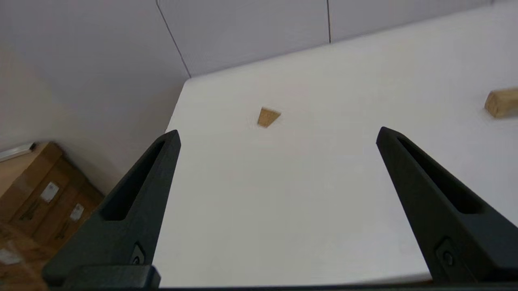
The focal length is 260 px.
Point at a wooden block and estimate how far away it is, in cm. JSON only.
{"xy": [500, 106], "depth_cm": 37.1}
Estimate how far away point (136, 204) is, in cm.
7.9
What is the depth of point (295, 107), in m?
0.518
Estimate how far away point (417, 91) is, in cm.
47.1
